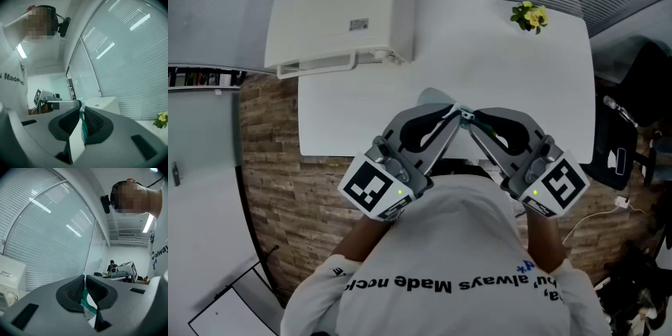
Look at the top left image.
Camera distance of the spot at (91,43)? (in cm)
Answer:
65.8 cm or so.
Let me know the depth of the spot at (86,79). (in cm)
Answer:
Around 99.9 cm.
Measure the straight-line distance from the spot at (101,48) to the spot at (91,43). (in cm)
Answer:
Estimated: 26.0 cm.
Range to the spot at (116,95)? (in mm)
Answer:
The spot at (116,95) sits about 497 mm away.
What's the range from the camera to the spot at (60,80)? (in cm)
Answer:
It's 237.2 cm away.
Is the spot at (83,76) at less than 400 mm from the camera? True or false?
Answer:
False
